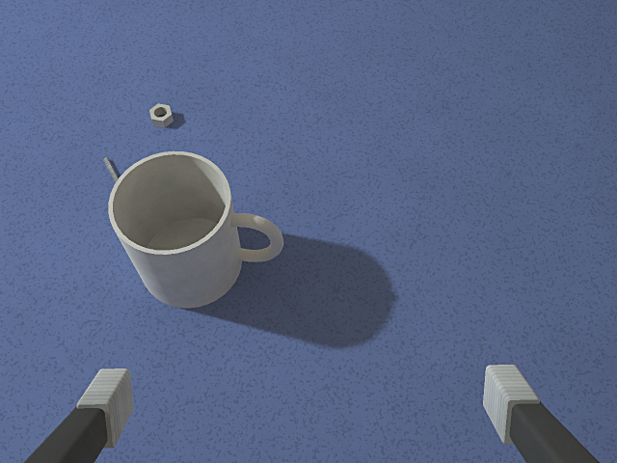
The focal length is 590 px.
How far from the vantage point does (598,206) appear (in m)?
0.53

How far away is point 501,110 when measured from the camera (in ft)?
1.91

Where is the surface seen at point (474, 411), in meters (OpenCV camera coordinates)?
(0.124, 0.134, 0.440)

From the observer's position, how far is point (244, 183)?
535mm

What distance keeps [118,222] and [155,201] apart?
2.26 inches

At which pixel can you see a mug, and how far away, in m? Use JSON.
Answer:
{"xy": [181, 217], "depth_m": 0.509}

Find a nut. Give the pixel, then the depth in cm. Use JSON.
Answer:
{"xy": [160, 111], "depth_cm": 56.8}

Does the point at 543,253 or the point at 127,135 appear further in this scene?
the point at 127,135

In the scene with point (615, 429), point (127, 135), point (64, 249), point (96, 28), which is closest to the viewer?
point (615, 429)

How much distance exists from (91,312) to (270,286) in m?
0.14

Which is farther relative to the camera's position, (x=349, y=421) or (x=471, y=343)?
(x=471, y=343)

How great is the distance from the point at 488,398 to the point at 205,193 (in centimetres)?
35.1

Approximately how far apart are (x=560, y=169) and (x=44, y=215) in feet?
1.53

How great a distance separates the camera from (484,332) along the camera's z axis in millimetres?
470

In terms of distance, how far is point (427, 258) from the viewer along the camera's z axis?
0.50 m

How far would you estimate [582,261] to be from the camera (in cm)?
50.2

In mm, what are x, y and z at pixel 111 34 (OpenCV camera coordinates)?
(-207, -207, 624)

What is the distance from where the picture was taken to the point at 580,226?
51.9 centimetres

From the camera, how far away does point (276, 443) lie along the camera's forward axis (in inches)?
16.82
